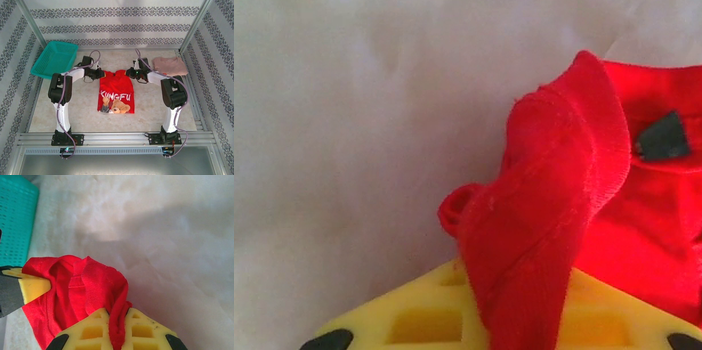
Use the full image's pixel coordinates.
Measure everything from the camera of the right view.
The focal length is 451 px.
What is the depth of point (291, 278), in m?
0.110
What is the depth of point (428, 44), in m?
0.134
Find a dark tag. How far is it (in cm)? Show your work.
Location: (662, 138)
Opposite edges: (654, 122), (665, 160)
Size in the image = √((665 − 654)² + (160 − 122)²) = 40 px
True size ≈ 1.1 cm
Depth = focal length × true size ÷ size in the image = 451 × 1.1 ÷ 40 = 12.4 cm
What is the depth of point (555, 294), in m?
0.067
